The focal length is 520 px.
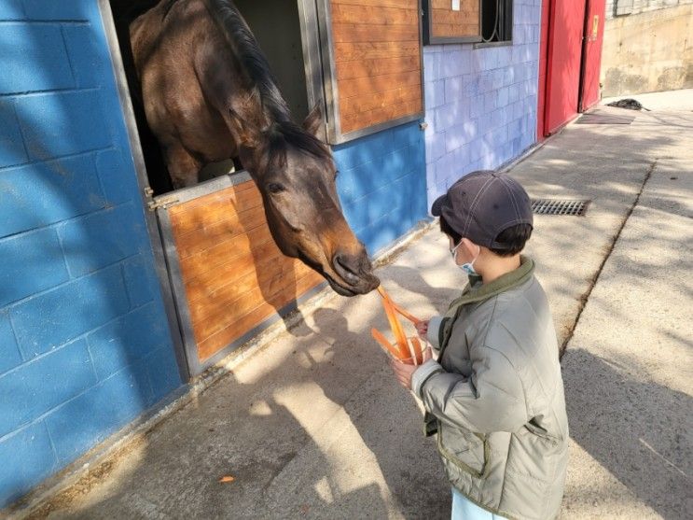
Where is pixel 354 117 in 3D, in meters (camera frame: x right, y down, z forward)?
(0.07, -1.21, 4.43)

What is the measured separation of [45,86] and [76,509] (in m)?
1.85

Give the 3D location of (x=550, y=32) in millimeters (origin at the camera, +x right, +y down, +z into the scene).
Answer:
(4003, -4459, 10219)

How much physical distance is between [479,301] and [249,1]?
412 cm

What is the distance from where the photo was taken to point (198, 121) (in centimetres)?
338

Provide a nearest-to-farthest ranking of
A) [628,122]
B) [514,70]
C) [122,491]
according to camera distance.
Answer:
[122,491]
[514,70]
[628,122]

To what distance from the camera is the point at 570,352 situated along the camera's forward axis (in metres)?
3.16

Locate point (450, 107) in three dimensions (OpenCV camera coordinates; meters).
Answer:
(1.29, -1.87, 6.42)

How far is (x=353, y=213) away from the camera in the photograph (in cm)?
465

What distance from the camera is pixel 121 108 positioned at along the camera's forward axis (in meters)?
2.56

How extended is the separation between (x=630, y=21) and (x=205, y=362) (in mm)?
19635

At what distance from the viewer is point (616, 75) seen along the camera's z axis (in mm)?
18094

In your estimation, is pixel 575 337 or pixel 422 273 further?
pixel 422 273

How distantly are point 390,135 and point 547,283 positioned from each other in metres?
2.05

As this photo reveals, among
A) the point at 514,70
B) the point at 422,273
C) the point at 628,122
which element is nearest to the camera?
the point at 422,273

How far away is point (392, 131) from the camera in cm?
511

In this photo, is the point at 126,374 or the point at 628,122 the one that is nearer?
the point at 126,374

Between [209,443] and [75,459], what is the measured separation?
2.05ft

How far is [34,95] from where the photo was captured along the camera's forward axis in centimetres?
220

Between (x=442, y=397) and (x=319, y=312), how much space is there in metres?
2.68

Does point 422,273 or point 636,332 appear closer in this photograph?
point 636,332

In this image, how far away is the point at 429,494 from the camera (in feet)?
7.30

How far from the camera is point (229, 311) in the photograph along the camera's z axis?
3406 mm
